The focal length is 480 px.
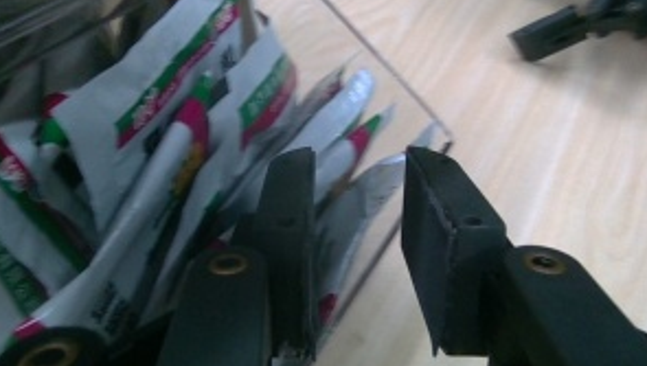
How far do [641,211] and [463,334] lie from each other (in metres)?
0.207

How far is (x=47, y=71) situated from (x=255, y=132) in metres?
0.051

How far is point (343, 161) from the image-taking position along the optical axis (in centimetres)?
12.8

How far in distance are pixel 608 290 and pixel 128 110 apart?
21.0 centimetres

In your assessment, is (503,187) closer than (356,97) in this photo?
No

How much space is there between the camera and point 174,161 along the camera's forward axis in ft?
0.320

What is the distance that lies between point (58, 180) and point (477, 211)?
81 mm

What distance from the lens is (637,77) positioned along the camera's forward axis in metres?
0.304

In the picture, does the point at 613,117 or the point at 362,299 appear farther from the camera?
the point at 613,117

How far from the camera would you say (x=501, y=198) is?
0.235 metres

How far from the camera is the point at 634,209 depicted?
23.9 cm

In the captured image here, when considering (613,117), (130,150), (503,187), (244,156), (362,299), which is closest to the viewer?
(130,150)

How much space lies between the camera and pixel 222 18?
0.380ft

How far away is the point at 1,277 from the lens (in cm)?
11.3

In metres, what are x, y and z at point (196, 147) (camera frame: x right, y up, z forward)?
(-0.028, 0.008, 0.103)

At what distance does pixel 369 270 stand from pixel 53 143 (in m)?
0.143

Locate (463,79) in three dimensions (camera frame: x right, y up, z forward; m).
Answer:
(0.085, 0.063, 0.289)

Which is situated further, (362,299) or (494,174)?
(494,174)

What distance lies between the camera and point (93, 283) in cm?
8.4

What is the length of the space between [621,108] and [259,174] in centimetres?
26.0

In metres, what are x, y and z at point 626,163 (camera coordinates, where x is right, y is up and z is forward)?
(0.162, 0.011, 0.257)

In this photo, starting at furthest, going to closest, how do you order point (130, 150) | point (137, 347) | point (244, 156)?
1. point (244, 156)
2. point (130, 150)
3. point (137, 347)

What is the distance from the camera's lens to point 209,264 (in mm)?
70
